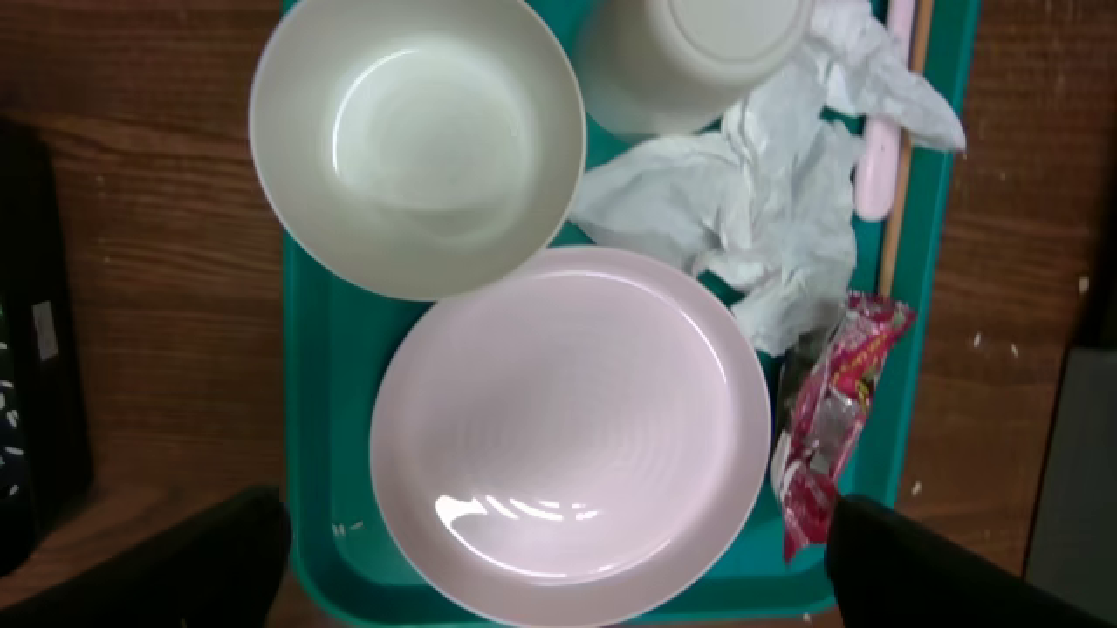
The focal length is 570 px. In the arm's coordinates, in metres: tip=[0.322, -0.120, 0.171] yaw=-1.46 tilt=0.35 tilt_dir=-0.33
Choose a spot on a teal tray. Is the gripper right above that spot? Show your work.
Teal tray: pixel (346, 325)
Where the gripper would land: (501, 335)
Offset right in the image ≈ -0.071 m
Offset up in the image ≈ 0.005 m
Image right, in the arm's axes = (cos(yaw), sin(yaw)) = (cos(-1.46), sin(-1.46)) = (0.111, -0.994)
Image up, in the arm's axes = (-sin(yaw), cos(yaw)) = (0.994, 0.111)
Move = offset right × image right + offset up × image up = -0.071 × (0.111, -0.994) + 0.005 × (0.994, 0.111) = (-0.003, 0.071) m
New position = tip + move = (0.322, -0.120) + (-0.003, 0.071) = (0.319, -0.049) m
Length of the move = √((-0.003)² + 0.071²) = 0.071 m
Lined up (within 0.02 m)? 0.071 ≥ 0.02, so no
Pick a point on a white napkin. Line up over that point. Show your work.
White napkin: pixel (726, 201)
Where the gripper would land: (501, 335)
Offset right in the image ≈ 0.100 m
Offset up in the image ≈ 0.062 m
Image right, in the arm's axes = (cos(yaw), sin(yaw)) = (cos(-1.46), sin(-1.46)) = (0.111, -0.994)
Image up, in the arm's axes = (-sin(yaw), cos(yaw)) = (0.994, 0.111)
Move = offset right × image right + offset up × image up = 0.100 × (0.111, -0.994) + 0.062 × (0.994, 0.111) = (0.073, -0.093) m
New position = tip + move = (0.322, -0.120) + (0.073, -0.093) = (0.395, -0.213) m
Length of the move = √(0.073² + (-0.093)²) = 0.118 m
Lined up already (within 0.02 m)? 0.118 ≥ 0.02, so no
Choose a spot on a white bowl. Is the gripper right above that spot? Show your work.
White bowl: pixel (416, 116)
Where the gripper would land: (501, 335)
Offset right in the image ≈ -0.037 m
Offset up in the image ≈ 0.097 m
Image right, in the arm's axes = (cos(yaw), sin(yaw)) = (cos(-1.46), sin(-1.46)) = (0.111, -0.994)
Image up, in the arm's axes = (-sin(yaw), cos(yaw)) = (0.994, 0.111)
Move = offset right × image right + offset up × image up = -0.037 × (0.111, -0.994) + 0.097 × (0.994, 0.111) = (0.092, 0.048) m
New position = tip + move = (0.322, -0.120) + (0.092, 0.048) = (0.414, -0.072) m
Length of the move = √(0.092² + 0.048²) = 0.104 m
Lined up (within 0.02 m)? 0.104 ≥ 0.02, so no
